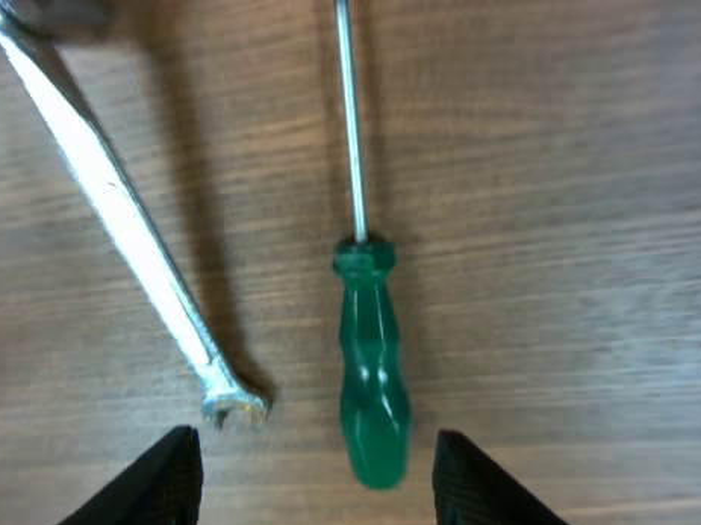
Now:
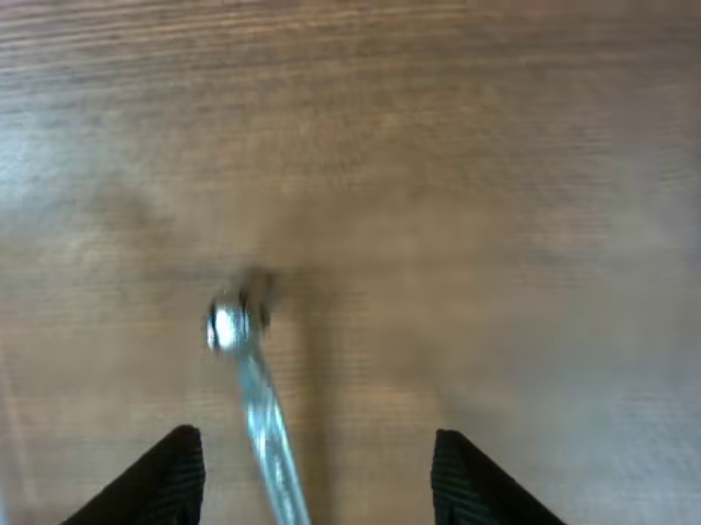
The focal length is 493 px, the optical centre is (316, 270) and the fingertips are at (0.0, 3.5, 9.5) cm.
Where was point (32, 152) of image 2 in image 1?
out of view
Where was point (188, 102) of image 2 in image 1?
out of view
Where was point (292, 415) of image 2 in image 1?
[161, 181]
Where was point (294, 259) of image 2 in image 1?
out of view
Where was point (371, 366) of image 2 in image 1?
[250, 100]
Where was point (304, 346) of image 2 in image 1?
[160, 84]
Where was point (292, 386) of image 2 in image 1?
[154, 143]
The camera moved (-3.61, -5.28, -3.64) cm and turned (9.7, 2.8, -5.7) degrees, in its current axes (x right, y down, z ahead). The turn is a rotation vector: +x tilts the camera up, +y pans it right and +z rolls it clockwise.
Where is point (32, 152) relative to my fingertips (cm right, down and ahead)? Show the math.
Same point in image 1: out of view, so can't triangulate
Estimated depth ≈ 15.1 cm
Right of the camera = (x - centre x) * depth / focal length = (32 - 316) * 15.1 / 493 = -8.7 cm
Down from the camera = (y - centre y) * depth / focal length = (152 - 270) * 15.1 / 493 = -3.6 cm
Offset = (right, down, depth) - fingertips = (-8.7, -3.6, 15.1) - (0.0, 3.5, 9.5) = (-8.7, -7.1, 5.6) cm
Between the fingers? no
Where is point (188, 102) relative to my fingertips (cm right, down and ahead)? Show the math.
Same point in image 1: out of view, so can't triangulate
Estimated depth ≈ 14.5 cm
Right of the camera = (x - centre x) * depth / focal length = (188 - 316) * 14.5 / 493 = -3.8 cm
Down from the camera = (y - centre y) * depth / focal length = (102 - 270) * 14.5 / 493 = -4.9 cm
Offset = (right, down, depth) - fingertips = (-3.8, -4.9, 14.5) - (0.0, 3.5, 9.5) = (-3.8, -8.4, 5.0) cm
Between the fingers? no
